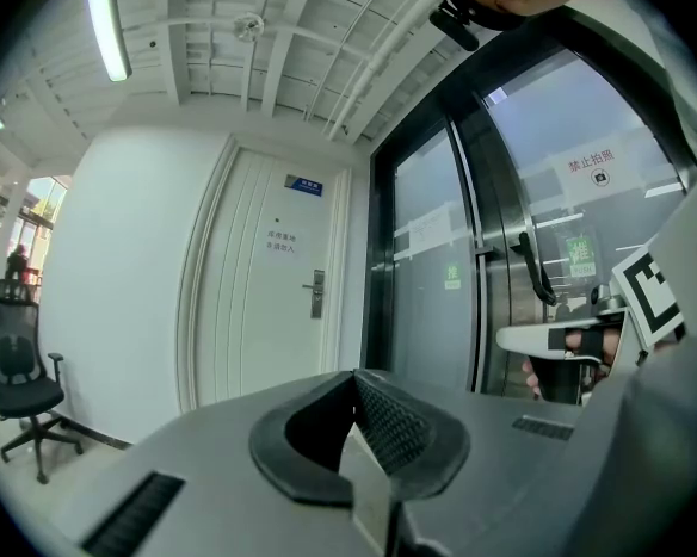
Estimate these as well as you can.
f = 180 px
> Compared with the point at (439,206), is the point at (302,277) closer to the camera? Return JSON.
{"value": false}
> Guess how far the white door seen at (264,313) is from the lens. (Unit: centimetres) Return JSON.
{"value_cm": 106.1}
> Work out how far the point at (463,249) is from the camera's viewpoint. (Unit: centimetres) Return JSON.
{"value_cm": 79.1}
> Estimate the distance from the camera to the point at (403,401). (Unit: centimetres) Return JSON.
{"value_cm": 6.3}
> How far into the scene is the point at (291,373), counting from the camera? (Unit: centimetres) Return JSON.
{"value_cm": 107.3}
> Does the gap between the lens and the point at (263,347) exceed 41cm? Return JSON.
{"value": true}
